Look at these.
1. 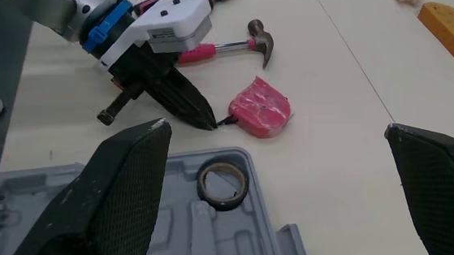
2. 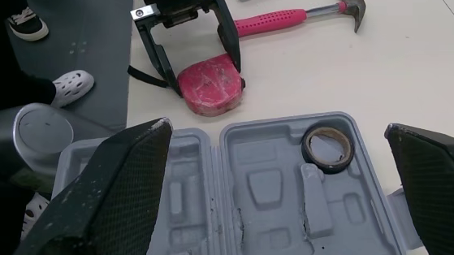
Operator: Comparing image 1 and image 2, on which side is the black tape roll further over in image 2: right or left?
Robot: right
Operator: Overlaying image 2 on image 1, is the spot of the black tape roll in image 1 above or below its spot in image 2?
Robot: below
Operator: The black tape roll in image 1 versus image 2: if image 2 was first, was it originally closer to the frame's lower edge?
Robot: no
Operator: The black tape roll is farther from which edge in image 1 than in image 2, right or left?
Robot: right
